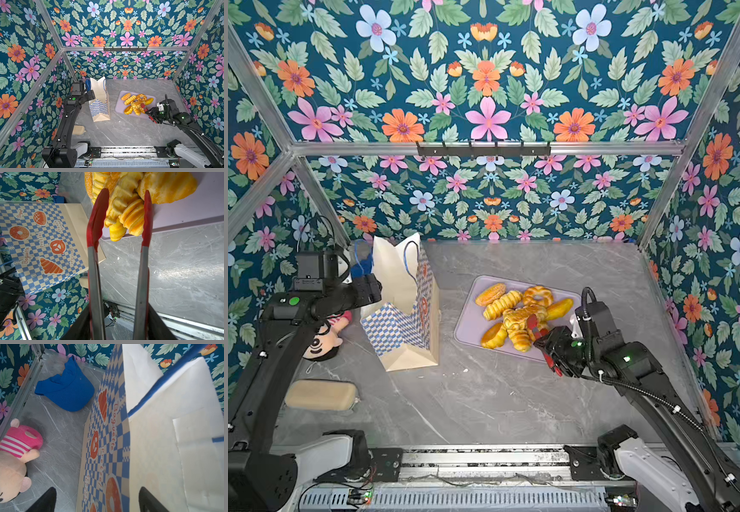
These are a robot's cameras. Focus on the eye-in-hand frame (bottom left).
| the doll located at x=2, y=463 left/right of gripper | Left |
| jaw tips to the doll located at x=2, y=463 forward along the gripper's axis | 0.113 m |
